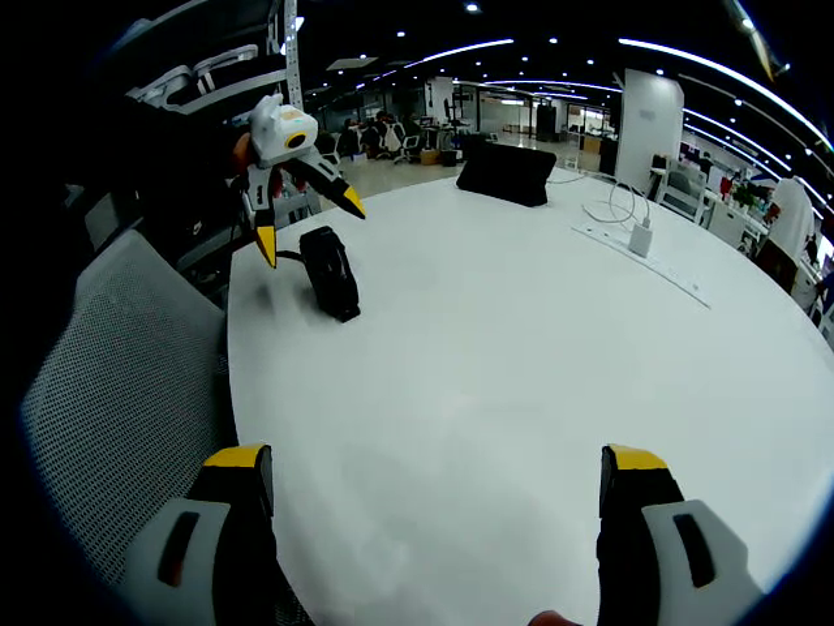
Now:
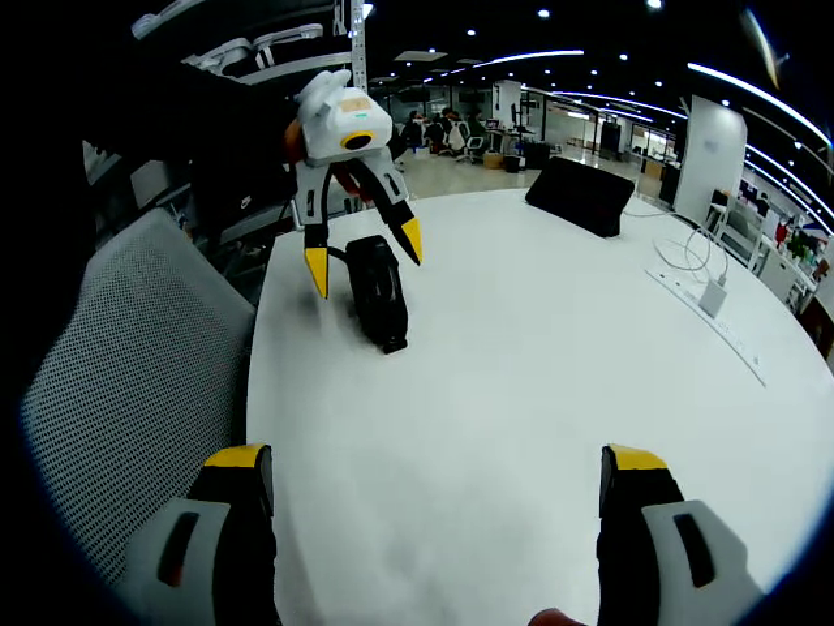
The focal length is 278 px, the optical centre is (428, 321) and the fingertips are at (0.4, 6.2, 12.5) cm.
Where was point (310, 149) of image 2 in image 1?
[263, 152]
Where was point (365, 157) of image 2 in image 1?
[302, 155]
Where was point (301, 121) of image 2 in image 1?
[252, 134]
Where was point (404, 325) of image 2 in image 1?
[355, 295]
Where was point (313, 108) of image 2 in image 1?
[262, 122]
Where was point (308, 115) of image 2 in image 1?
[258, 129]
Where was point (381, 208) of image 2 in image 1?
[320, 187]
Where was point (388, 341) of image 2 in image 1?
[343, 312]
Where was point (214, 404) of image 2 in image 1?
[198, 403]
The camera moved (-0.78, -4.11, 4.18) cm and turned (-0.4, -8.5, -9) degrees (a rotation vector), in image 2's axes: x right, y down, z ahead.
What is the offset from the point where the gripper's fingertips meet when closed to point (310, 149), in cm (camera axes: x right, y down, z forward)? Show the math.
Match in image 1: (263, 152)
Lens distortion: too large to triangulate
Depth by eye ≈ 18.1 cm
Right of the camera ≈ -9.7 cm
Down from the camera ≈ -14.1 cm
From the fingertips = (right, down, depth) - fingertips = (-9.7, -14.1, 18.1) - (0.4, 6.2, 12.5) = (-10.1, -20.3, 5.6) cm
Is that point where the fingertips would close? no
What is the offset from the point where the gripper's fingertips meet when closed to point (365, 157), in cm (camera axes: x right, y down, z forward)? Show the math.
Match in image 1: (302, 155)
Lens distortion: too large to triangulate
Depth by eye ≈ 23.0 cm
Right of the camera ≈ -6.1 cm
Down from the camera ≈ -15.9 cm
From the fingertips = (right, down, depth) - fingertips = (-6.1, -15.9, 23.0) - (0.4, 6.2, 12.5) = (-6.5, -22.1, 10.5) cm
Is that point where the fingertips would close? no
